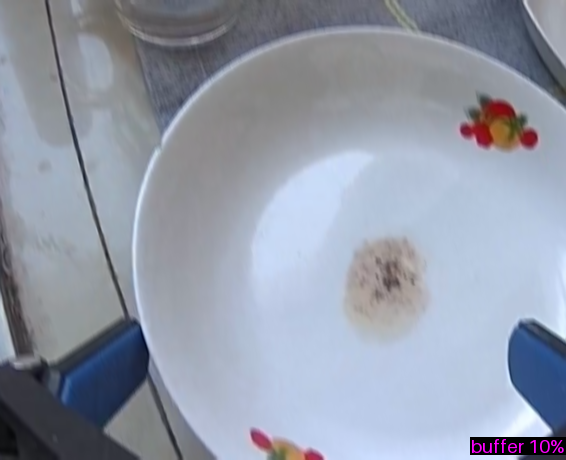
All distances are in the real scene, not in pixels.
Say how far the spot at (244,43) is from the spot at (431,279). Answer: 12.5 cm
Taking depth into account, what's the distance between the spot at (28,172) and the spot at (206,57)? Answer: 8.7 cm
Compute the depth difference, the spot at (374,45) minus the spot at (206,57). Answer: -3.1 cm
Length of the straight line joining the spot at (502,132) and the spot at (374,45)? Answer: 6.2 cm
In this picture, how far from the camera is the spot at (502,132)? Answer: 21.9 cm
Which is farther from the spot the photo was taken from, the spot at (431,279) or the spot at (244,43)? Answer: the spot at (244,43)
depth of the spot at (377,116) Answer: 21.6 cm
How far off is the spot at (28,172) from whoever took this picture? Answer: 20.9 cm
